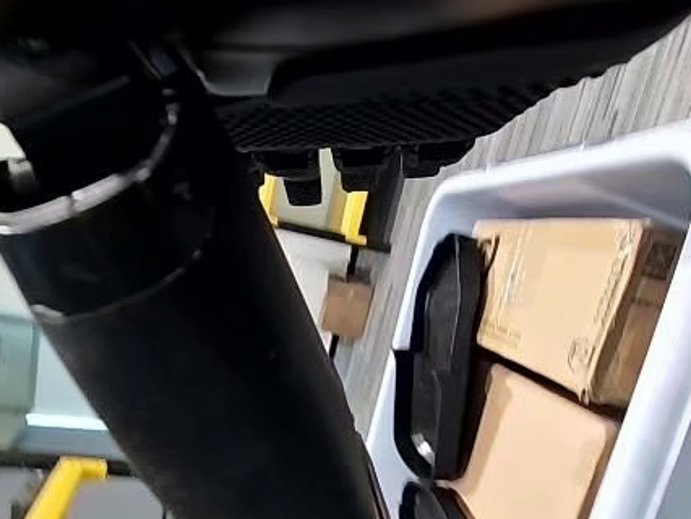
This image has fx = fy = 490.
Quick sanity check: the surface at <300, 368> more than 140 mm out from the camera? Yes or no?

No.

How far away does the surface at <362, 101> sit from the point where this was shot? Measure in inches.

2.4 in.

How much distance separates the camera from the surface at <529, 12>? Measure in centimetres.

4.9 cm.

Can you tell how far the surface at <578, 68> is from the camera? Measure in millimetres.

56 mm.

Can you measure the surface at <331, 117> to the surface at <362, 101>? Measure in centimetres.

0.6 cm.

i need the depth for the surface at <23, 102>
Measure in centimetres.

4.5 cm.

